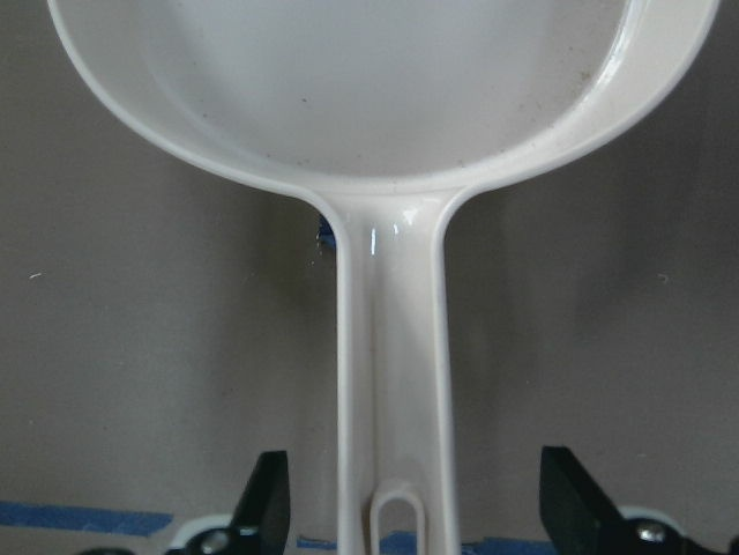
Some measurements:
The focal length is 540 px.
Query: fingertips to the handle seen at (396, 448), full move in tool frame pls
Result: left: 5 mm; up: 9 mm; back: 5 mm
